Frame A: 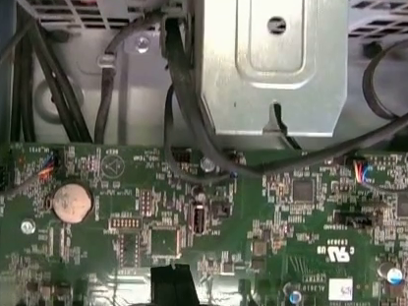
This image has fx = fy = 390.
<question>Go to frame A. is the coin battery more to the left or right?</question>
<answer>Left.</answer>
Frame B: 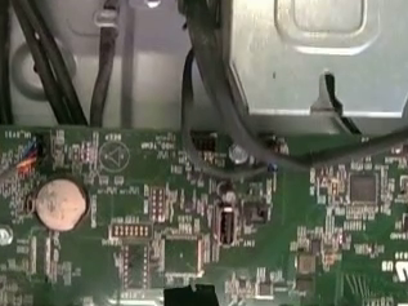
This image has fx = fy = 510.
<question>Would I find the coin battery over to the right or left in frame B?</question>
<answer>Left.</answer>
